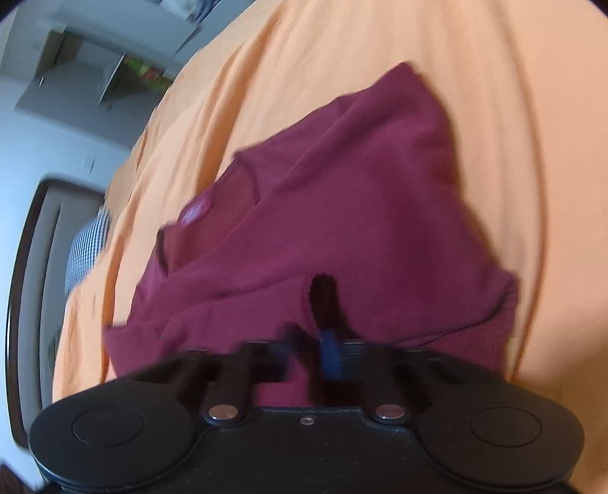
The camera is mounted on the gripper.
Between the point at (477, 344) and the point at (439, 161), the object deeper in the scene is the point at (439, 161).
The point at (404, 168) appears at a camera distance of 5 inches.
From the point at (533, 323) to the point at (477, 344) it is 1 inch.
In this image, the depth of the point at (533, 323) is roughly 4 inches.
When the point at (190, 56) and the point at (476, 144) are compared by camera distance, the farther is the point at (190, 56).
